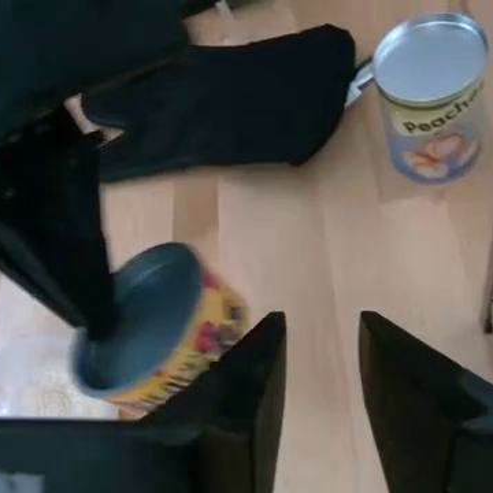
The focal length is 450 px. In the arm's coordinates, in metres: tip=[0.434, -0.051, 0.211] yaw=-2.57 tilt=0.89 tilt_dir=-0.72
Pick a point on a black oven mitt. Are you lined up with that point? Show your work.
Black oven mitt: at (240, 104)
Where the gripper would land if lowered vertically: (403, 427)
Offset right in the image ≈ -0.107 m
Offset up in the image ≈ 0.278 m
Image right, in the arm's axes = (cos(yaw), sin(yaw)) = (cos(-2.57), sin(-2.57)) = (-0.841, -0.541)
Image up, in the arm's axes = (-sin(yaw), cos(yaw)) = (0.541, -0.841)
Move = offset right × image right + offset up × image up = -0.107 × (-0.841, -0.541) + 0.278 × (0.541, -0.841) = (0.240, -0.176) m
New position = tip + move = (0.434, -0.051) + (0.240, -0.176) = (0.674, -0.227) m
Distance to move = √(0.240² + (-0.176)²) = 0.298 m
Lined up (within 0.02 m)? 0.298 ≥ 0.02, so no
